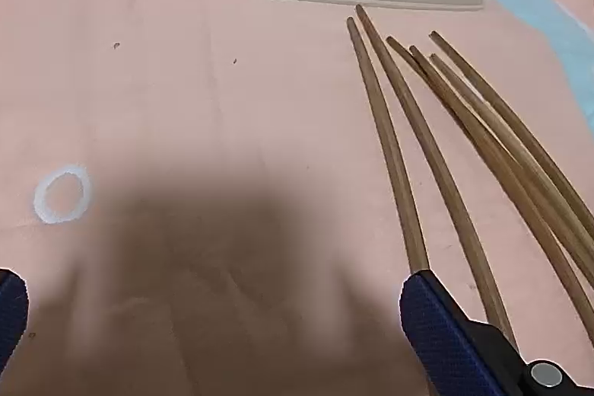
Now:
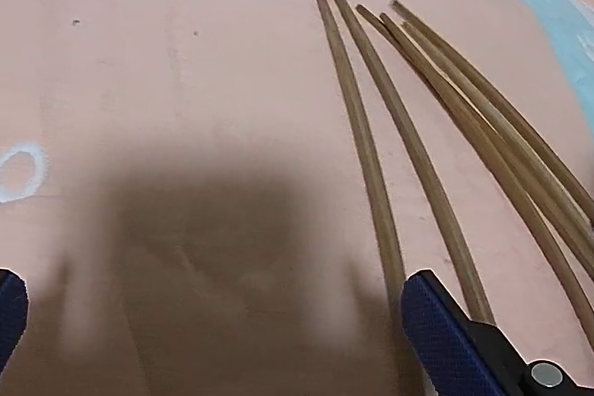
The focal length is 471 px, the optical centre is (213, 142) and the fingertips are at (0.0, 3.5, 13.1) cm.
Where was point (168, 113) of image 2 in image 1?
[207, 140]
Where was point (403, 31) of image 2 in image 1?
[431, 64]
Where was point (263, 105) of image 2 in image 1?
[301, 135]
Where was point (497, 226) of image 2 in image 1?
[517, 254]
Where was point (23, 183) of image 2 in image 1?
[70, 206]
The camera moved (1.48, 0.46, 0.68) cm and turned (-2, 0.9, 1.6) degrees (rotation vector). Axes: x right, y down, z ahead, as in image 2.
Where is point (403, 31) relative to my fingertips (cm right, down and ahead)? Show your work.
In image 1: (431, 64)
Lens distortion: too large to triangulate
Estimated depth ≈ 24.3 cm
Right of the camera ≈ 10.6 cm
Down from the camera ≈ -6.2 cm
Offset = (right, down, depth) − fingertips = (10.6, -6.2, 24.3) − (0.0, 3.5, 13.1) = (10.6, -9.7, 11.2) cm
Between the fingers? no
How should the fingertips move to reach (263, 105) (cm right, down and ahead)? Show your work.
In image 1: (301, 135)
Lens distortion: small
Without the rotation = (301, 135) rotated by (2, -0.9, -1.6) degrees = (293, 116)
Disparity in x = 293 − 263 = 30 px
Pixels from centre = 293 − 213 = 80 px
Depth = (focal length × move right − pixels from centre × move ahead) ÷ disparity = (471 × 1.48 − 80 × 0.68) ÷ 30 = (697.08 − 54.4) ÷ 30 = 642.68 ÷ 30 = 21.4 cm
Right of the camera = (x − centre x) × depth ÷ focal length = (263 − 213) × 21.4 ÷ 471 = 2.3 cm
Down from the camera = (y − centre y) × depth ÷ focal length = (105 − 142) × 21.4 ÷ 471 = -1.7 cm
Offset = (right, down, depth) − fingertips = (2.3, -1.7, 21.4) − (0.0, 3.5, 13.1) = (2.3, -5.2, 8.3) cm
Between the fingers? no
